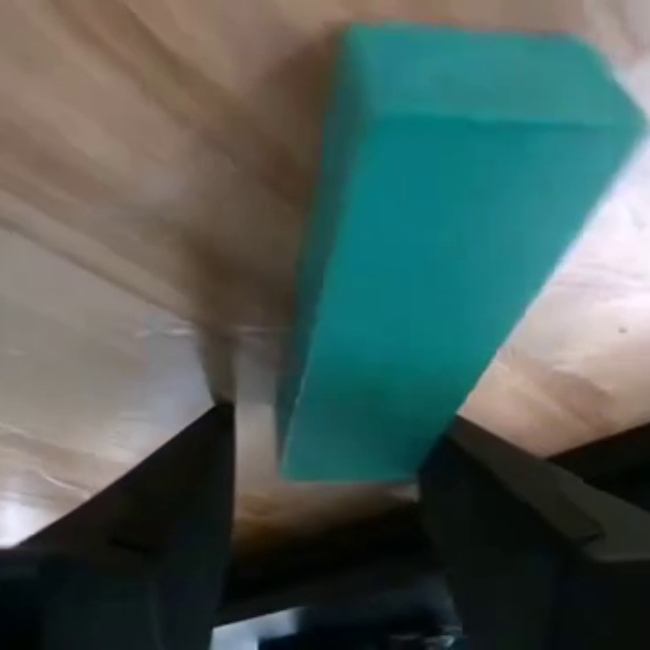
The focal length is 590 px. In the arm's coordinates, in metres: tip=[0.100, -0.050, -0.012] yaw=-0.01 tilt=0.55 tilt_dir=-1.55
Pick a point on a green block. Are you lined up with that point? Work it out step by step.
Green block: at (446, 235)
Where the gripper would land: (330, 427)
Gap right in the image ≈ 0.006 m
Gap up in the image ≈ 0.057 m
Image right, in the arm's axes = (cos(yaw), sin(yaw)) = (cos(-0.01), sin(-0.01)) = (1.000, -0.010)
Image up, in the arm's axes = (-sin(yaw), cos(yaw)) = (0.010, 1.000)
Move = gap right × image right + gap up × image up = 0.006 × (1.000, -0.010) + 0.057 × (0.010, 1.000) = (0.007, 0.057) m
Goal = tip + move = (0.100, -0.050) + (0.007, 0.057) = (0.107, 0.007) m
Distance to move = √(0.007² + 0.057²) = 0.057 m
Lined up (within 0.02 m)? 0.057 ≥ 0.02, so no
